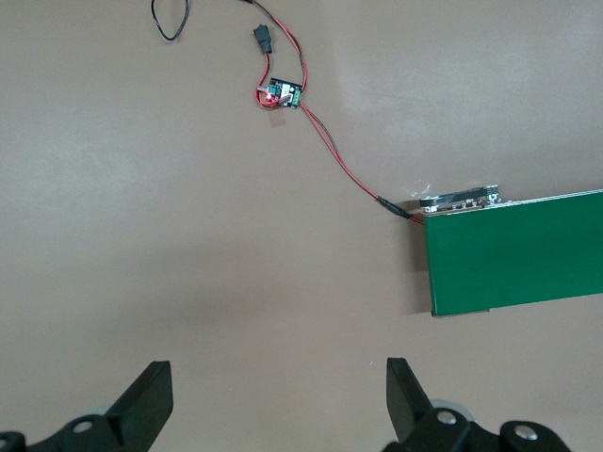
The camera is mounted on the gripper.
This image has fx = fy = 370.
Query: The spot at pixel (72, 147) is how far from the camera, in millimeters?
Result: 575 mm.
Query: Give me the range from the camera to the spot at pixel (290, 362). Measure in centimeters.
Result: 62.9 cm.
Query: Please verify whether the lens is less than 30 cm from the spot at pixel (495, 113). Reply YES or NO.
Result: NO.
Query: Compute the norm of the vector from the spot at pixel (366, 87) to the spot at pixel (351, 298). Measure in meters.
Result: 0.335 m.
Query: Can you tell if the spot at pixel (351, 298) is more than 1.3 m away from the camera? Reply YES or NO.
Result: NO.
